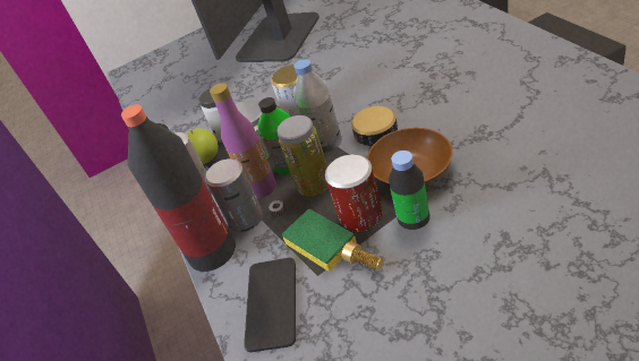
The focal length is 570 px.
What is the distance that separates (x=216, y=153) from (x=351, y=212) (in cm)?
40.3

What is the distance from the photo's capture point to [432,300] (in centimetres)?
80.9

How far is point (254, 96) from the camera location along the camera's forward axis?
1.301 metres

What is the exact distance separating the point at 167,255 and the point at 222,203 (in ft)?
4.619

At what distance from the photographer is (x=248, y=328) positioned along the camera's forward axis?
0.836 metres

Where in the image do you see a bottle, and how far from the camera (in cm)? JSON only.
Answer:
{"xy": [408, 191], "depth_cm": 85.0}

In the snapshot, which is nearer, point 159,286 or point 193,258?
point 193,258

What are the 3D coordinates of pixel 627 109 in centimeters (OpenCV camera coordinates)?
(51.8, -12.1, 98.7)

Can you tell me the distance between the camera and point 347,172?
2.874 ft

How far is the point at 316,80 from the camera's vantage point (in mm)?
1009

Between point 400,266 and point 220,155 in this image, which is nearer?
point 400,266

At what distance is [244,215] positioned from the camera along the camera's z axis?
0.963m

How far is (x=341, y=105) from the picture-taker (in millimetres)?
1192

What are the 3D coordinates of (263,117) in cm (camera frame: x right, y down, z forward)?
(-10.1, -11.4, 100.8)

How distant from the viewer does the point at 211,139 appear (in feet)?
3.706

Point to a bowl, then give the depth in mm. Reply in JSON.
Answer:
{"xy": [422, 147], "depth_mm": 1022}

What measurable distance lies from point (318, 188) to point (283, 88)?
232 millimetres

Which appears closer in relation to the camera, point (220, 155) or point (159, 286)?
point (220, 155)

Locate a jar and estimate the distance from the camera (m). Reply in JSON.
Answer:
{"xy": [304, 155], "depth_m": 0.943}

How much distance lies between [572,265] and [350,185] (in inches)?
12.74
